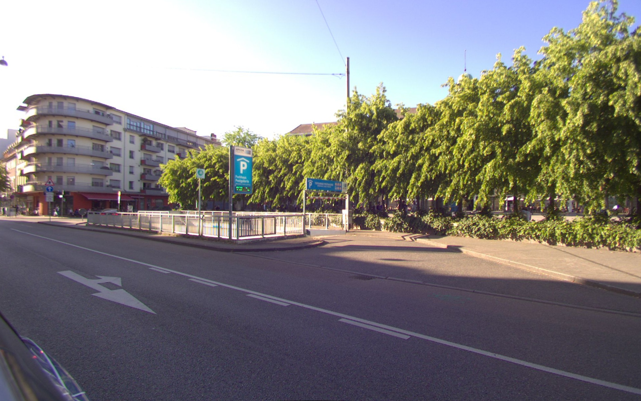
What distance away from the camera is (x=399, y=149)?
17170 millimetres

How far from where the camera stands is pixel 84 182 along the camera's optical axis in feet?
175

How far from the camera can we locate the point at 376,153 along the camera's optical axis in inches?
720

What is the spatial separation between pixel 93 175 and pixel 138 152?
1169cm

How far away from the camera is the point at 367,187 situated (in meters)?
19.7

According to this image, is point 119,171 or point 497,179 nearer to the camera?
point 497,179

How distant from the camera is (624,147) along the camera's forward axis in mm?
10184

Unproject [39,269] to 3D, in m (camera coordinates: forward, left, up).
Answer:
(8.04, 6.68, -1.65)

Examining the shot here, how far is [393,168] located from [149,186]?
6253cm

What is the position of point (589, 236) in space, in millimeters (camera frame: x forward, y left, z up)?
(11276, -9283, -1203)

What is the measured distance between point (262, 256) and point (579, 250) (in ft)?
34.2

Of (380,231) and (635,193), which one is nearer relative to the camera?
(635,193)

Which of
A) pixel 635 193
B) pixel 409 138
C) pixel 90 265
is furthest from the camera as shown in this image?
pixel 409 138

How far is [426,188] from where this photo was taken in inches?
645

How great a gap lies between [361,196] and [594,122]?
14.9 m

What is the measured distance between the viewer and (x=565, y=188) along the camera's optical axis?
11.2 metres

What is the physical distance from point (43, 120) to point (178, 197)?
34566 mm

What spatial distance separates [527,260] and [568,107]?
489 cm

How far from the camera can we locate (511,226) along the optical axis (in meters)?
13.4

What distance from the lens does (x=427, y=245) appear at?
43.9 feet

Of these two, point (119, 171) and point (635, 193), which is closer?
point (635, 193)

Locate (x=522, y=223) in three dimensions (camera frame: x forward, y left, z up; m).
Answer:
(13.48, -8.38, -0.94)

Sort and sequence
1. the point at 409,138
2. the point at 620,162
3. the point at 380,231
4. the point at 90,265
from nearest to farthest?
the point at 90,265, the point at 620,162, the point at 409,138, the point at 380,231
